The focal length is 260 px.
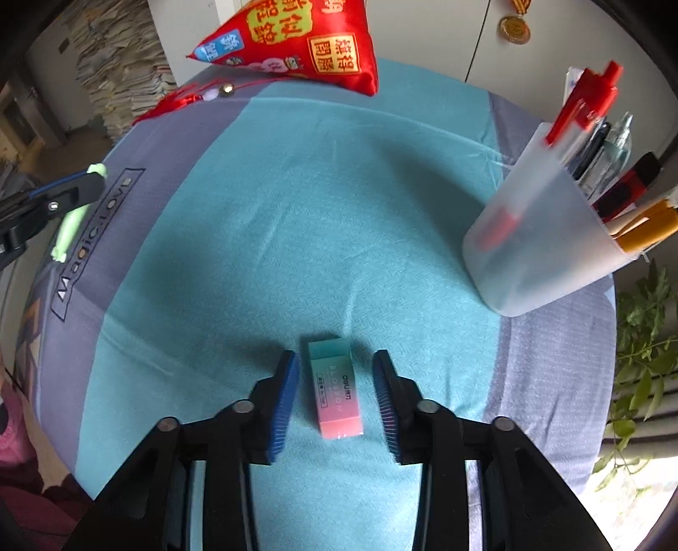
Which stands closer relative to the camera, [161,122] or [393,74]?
[161,122]

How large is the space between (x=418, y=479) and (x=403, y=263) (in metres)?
0.123

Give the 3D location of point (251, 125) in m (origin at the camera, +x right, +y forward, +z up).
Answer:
(-0.078, 0.195, 0.150)

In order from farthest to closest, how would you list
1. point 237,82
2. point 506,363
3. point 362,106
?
point 237,82 > point 362,106 > point 506,363

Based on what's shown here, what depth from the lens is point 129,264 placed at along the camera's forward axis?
0.149 m

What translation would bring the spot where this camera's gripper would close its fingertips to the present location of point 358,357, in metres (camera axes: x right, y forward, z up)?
(0.010, 0.002, 0.002)

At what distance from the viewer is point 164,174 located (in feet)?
0.584

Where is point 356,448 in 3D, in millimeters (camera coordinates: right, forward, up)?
(10, 113, -79)

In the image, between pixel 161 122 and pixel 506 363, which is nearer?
pixel 506 363

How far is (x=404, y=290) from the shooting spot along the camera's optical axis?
0.144 meters

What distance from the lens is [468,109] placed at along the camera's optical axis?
0.702 feet

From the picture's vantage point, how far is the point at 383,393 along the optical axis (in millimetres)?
95

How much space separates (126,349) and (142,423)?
0.163 ft

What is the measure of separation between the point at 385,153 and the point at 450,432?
18.8 cm

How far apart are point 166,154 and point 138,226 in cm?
8.5

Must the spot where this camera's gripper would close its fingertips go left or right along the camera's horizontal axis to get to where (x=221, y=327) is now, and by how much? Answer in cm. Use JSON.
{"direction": "left", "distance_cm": 6.5}

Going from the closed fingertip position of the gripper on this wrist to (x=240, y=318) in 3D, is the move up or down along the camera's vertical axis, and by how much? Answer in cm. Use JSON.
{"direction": "up", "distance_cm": 2.0}

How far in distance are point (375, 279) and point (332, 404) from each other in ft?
0.235

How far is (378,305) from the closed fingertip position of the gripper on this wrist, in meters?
0.037

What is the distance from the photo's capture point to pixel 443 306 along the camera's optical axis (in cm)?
14.1

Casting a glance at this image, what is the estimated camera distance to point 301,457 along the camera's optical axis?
112 mm

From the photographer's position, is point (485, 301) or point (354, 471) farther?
point (485, 301)

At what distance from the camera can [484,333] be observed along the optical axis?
0.442 ft

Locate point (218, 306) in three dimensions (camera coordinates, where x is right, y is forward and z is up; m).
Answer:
(-0.068, 0.140, -0.009)

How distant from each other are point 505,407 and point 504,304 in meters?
0.061

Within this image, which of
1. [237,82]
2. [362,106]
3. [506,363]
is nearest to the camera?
[506,363]

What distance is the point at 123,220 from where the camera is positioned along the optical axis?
0.533 feet
